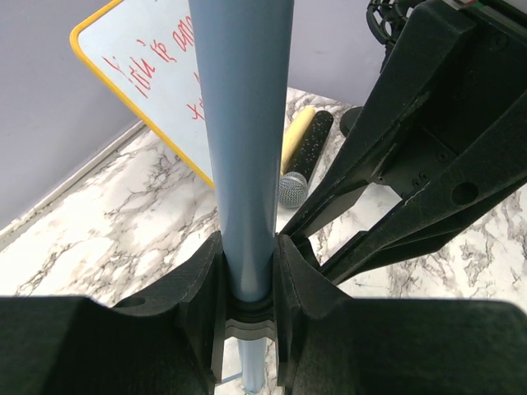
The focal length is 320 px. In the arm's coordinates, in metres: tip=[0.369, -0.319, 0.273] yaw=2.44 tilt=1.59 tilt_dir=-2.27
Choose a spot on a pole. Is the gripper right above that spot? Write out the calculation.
Pole: pixel (242, 36)
Spot straight below the gripper: (253, 378)
Offset right in the image ≈ 0.000 m
Offset up in the image ≈ -0.023 m (measured in the arm's xy plane; from this camera angle, the point appears above the landing spot)
Image right, in the arm's axes = (cos(yaw), sin(yaw)) = (cos(2.44), sin(2.44)) = (-0.764, 0.645)
Image up, in the arm's axes = (-sin(yaw), cos(yaw)) = (-0.645, -0.764)
Move = offset right · image right + offset up · image up = 0.000 · (-0.764, 0.645) + (-0.023) · (-0.645, -0.764) = (0.015, 0.018) m
Goal = tip + move = (0.369, -0.319) + (0.015, 0.018) = (0.384, -0.301) m
Distance to move = √(0.015² + 0.018²) = 0.023 m
Lined up (within 0.02 m)? 0.023 ≥ 0.02, so no
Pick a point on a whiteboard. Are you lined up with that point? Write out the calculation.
Whiteboard: pixel (136, 43)
Spot straight below the gripper: (253, 378)
Offset right in the image ≈ -0.154 m
Offset up in the image ≈ 0.325 m
Image right, in the arm's axes = (cos(yaw), sin(yaw)) = (cos(2.44), sin(2.44)) = (-0.764, 0.645)
Image up, in the arm's axes = (-sin(yaw), cos(yaw)) = (-0.645, -0.764)
Move = offset right · image right + offset up · image up = -0.154 · (-0.764, 0.645) + 0.325 · (-0.645, -0.764) = (-0.092, -0.348) m
Goal = tip + move = (0.369, -0.319) + (-0.092, -0.348) = (0.277, -0.667) m
Distance to move = √((-0.092)² + (-0.348)²) = 0.360 m
Lined up (within 0.02 m)? 0.360 ≥ 0.02, so no
